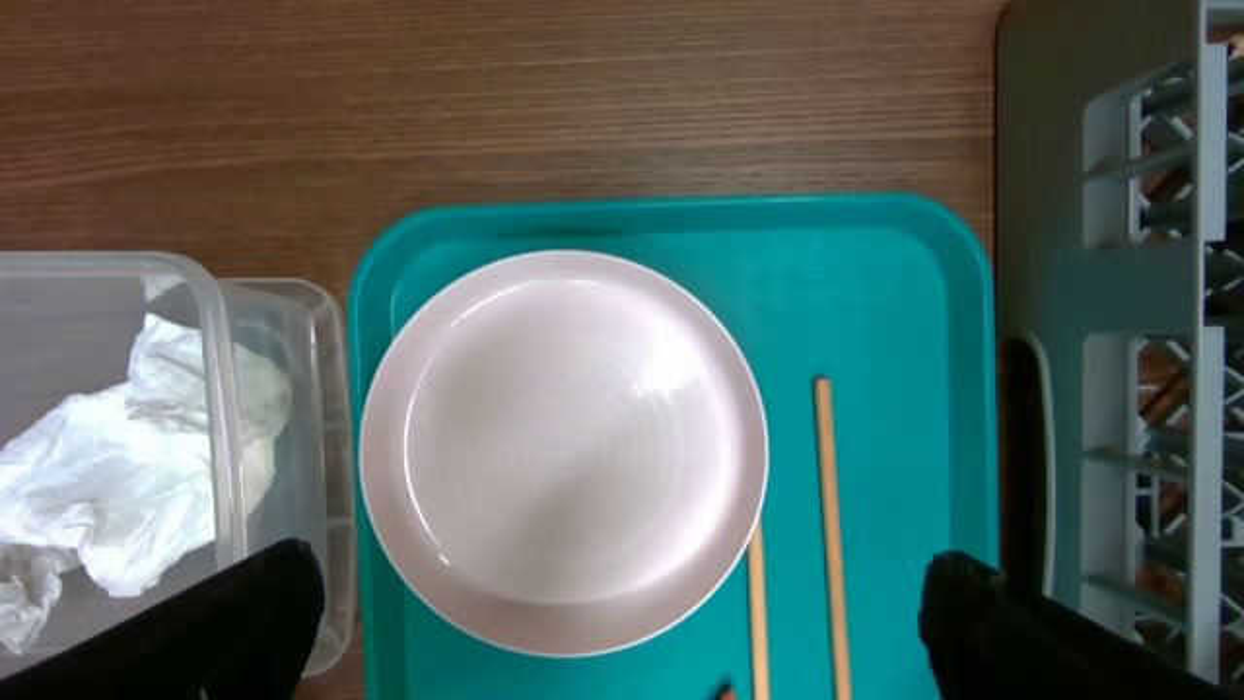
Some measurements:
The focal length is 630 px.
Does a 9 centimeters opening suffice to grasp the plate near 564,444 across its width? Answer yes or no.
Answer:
No
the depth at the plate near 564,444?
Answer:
304 millimeters
